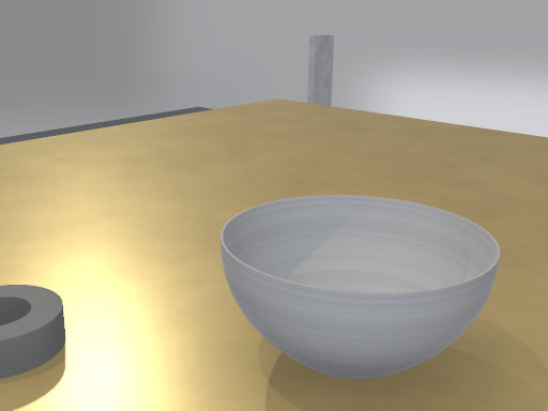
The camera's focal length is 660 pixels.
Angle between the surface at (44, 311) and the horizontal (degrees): 0
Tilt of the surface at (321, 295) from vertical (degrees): 2
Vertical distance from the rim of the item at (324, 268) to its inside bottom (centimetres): 5.5
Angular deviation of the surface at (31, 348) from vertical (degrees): 0
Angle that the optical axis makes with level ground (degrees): 18
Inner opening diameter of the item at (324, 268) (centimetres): 12.5
